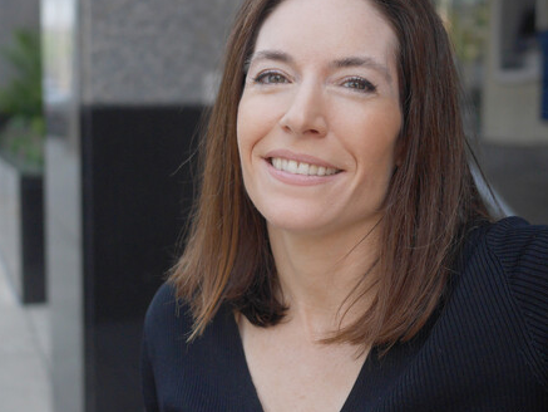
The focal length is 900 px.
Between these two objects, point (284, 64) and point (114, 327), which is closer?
point (284, 64)

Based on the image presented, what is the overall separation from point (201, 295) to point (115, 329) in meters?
1.77

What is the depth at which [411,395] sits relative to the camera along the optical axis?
144 centimetres

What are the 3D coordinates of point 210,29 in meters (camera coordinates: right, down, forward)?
(-0.25, -0.70, 3.57)

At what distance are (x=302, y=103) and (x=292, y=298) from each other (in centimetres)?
42

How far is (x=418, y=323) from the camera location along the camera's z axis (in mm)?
1489

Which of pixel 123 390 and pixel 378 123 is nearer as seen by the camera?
pixel 378 123

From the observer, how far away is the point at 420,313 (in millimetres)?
1499

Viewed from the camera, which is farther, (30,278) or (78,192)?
(30,278)

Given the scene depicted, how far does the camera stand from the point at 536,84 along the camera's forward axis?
12170 mm

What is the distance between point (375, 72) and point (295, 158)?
0.20m

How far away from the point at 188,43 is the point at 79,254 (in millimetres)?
927

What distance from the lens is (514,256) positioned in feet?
4.80

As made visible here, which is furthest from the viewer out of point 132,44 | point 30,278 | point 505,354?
point 30,278

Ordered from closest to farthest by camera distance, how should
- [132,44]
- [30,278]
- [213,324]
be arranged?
[213,324], [132,44], [30,278]

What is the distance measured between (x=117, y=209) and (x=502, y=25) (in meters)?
9.87

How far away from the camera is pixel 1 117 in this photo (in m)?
9.54

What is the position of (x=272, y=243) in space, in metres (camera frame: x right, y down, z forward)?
(0.00, 0.07, 1.78)

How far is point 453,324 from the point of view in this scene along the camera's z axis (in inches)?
57.7

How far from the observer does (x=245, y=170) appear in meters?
1.67

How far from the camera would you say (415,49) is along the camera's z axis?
1.53m

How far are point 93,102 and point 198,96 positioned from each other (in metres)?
0.43

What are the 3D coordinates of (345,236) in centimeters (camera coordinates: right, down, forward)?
(13, 5, 162)
